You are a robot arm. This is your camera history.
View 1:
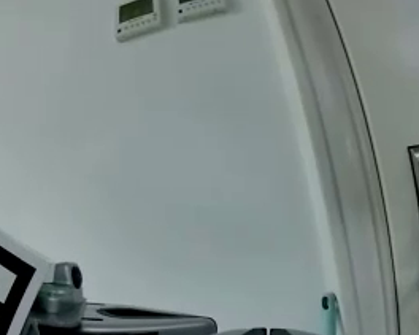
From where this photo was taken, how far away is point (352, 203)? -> Around 29.1 cm
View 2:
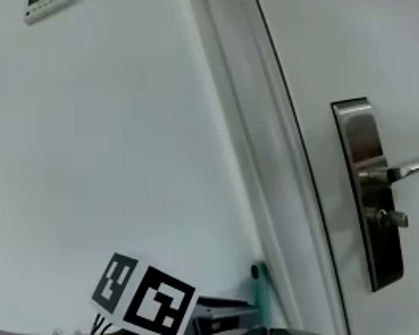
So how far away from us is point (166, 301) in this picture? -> Around 19.2 cm
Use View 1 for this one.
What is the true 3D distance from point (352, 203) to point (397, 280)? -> Around 15.9 cm
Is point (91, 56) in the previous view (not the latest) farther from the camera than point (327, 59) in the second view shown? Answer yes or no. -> Yes
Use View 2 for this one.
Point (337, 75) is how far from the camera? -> Around 34.3 cm
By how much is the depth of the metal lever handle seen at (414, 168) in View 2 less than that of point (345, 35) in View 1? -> 6.2 cm
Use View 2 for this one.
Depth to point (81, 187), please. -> Around 34.4 cm
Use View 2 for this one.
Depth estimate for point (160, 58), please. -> Around 35.2 cm
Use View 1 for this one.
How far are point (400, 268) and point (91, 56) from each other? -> Around 64.0 cm
